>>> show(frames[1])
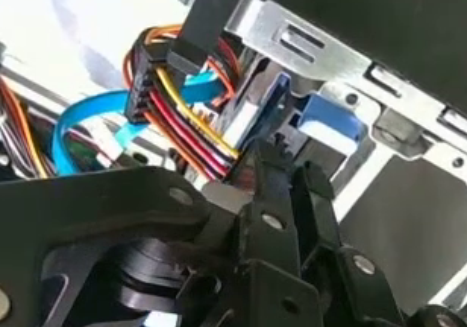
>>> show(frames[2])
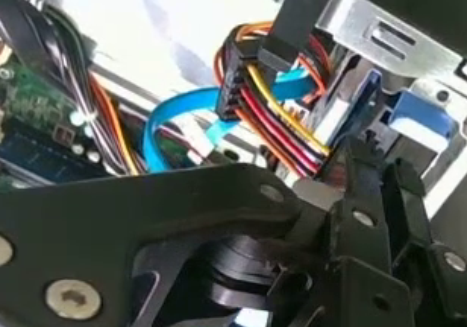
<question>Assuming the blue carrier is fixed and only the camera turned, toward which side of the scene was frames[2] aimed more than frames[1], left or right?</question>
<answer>left</answer>
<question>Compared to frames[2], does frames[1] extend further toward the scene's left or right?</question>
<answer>right</answer>
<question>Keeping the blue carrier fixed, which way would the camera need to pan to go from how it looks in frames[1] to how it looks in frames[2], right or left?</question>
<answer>left</answer>
